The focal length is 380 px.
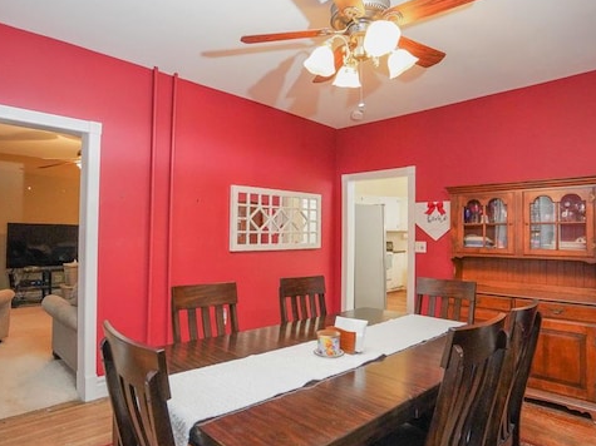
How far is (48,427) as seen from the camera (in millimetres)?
2333

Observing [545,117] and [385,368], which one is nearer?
[385,368]

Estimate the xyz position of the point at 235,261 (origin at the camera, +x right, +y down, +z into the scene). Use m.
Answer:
(-0.62, 0.37, 3.68)

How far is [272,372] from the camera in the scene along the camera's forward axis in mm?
1507

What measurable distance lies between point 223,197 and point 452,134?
234 centimetres

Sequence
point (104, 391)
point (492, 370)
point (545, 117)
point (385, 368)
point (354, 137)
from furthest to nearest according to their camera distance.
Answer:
point (354, 137), point (545, 117), point (104, 391), point (385, 368), point (492, 370)

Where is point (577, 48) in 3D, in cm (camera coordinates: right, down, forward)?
(192, -121, 282)

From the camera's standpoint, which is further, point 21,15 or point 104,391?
point 104,391

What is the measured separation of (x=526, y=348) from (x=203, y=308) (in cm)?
156

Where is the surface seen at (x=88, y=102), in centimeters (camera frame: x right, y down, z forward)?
(-155, -89, 269)

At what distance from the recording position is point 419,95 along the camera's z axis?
3680 mm

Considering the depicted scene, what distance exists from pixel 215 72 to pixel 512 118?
2647 mm

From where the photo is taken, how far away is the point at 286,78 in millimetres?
3269

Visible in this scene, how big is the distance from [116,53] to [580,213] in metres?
3.70

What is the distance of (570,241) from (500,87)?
143 cm

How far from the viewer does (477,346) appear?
1.16m

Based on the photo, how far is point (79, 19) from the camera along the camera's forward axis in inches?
90.1

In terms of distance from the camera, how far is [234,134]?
12.1 ft

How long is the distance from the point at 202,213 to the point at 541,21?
2.77 m

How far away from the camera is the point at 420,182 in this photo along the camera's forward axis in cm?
412

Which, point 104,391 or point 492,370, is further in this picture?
point 104,391

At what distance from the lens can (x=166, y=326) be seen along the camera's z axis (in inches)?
123

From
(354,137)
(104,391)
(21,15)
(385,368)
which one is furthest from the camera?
(354,137)
